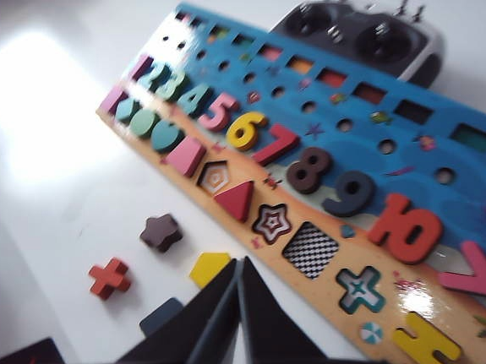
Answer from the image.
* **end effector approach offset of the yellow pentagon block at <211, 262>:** 13.8 centimeters.
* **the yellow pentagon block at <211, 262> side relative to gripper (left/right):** Left.
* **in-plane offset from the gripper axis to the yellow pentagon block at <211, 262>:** Left 3.1 centimeters / down 8.8 centimeters.
